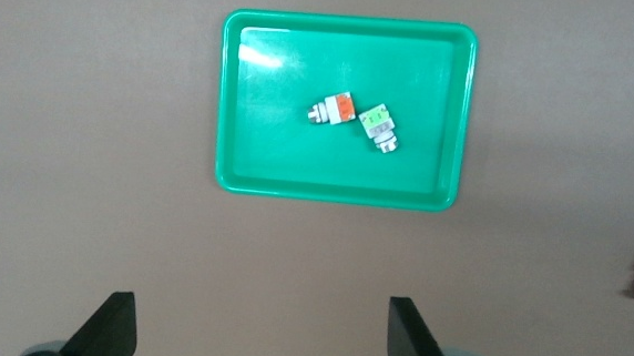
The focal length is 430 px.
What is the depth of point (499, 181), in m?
0.608
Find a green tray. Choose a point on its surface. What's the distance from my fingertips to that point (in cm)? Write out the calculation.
Where the fingertips would meet: pixel (262, 322), depth ≈ 16.4 cm
Green tray: pixel (284, 60), depth ≈ 60.2 cm
Ahead = object depth − fingertip depth = 60.2 − 16.4 = 43.8 cm
Right of the fingertips ≈ 0.3 cm
Down from the fingertips ≈ -20.1 cm
Distance = √(ahead² + right² + down²) = √(43.8² + 0.3² + (-20.1)²) = 48.2 cm
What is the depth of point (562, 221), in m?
0.610
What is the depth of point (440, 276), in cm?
63.6
